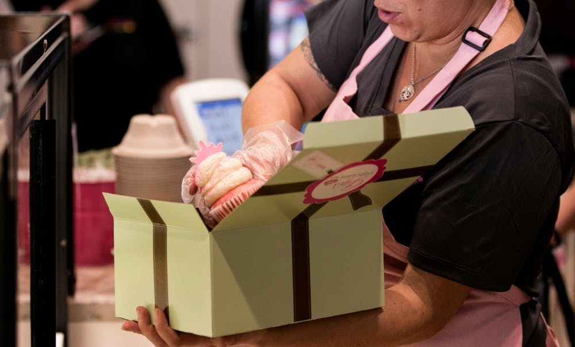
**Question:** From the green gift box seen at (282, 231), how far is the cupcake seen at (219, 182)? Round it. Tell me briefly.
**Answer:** approx 9 cm

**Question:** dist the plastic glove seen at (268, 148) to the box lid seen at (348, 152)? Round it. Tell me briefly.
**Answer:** It comes to 20 cm.

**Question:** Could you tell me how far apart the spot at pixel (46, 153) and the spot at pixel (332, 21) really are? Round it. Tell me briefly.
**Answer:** Close to 57 cm.

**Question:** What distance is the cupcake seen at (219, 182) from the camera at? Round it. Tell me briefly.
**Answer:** That's 128 cm.

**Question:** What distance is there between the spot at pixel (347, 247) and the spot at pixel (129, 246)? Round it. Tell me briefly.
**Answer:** They're about 24 cm apart.

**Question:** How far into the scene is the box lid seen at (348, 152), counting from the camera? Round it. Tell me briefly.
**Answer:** I'd say 117 cm.

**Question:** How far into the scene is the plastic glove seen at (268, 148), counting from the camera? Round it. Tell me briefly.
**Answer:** That's 136 cm.

